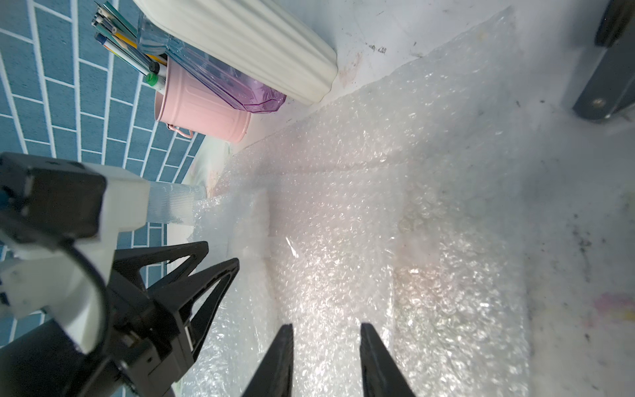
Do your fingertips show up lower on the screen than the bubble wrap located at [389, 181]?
Yes.
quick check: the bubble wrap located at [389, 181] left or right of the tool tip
From what I can see, right.
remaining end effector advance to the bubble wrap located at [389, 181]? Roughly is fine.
I'd say 10 cm.
